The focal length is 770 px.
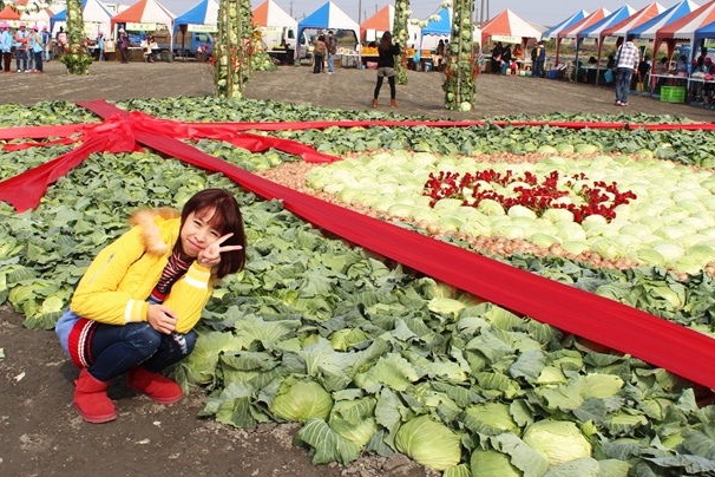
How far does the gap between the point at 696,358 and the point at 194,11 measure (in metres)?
48.3

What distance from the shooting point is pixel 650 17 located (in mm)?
36447

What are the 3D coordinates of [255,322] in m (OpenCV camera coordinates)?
(-0.56, 0.46, 4.26)

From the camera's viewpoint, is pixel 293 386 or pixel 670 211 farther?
pixel 670 211

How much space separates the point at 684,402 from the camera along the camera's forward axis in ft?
11.3

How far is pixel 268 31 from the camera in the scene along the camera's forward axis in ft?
159

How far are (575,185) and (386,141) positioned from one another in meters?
3.48

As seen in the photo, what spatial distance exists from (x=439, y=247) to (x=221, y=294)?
56.3 inches

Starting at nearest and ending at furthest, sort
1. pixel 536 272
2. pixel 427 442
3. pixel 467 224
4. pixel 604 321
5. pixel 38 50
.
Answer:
pixel 427 442, pixel 604 321, pixel 536 272, pixel 467 224, pixel 38 50

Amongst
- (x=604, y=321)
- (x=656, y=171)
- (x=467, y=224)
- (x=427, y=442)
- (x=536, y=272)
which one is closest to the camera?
(x=427, y=442)

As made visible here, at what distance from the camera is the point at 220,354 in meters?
3.96

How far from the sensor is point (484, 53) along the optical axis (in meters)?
52.8

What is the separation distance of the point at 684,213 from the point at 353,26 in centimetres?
4232

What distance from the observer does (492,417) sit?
3.43 metres

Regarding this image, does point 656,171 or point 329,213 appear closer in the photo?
point 329,213

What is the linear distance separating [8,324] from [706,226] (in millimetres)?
5662

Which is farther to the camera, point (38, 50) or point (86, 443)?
point (38, 50)

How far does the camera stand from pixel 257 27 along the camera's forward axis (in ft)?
150

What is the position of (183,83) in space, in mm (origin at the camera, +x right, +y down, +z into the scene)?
(-6314, -5629, 27782)

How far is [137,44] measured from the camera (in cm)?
5342

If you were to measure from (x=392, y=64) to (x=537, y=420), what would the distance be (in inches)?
612

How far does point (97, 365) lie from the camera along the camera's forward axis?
3638 millimetres

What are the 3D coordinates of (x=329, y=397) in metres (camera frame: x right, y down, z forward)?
(-0.13, 0.73, 3.62)
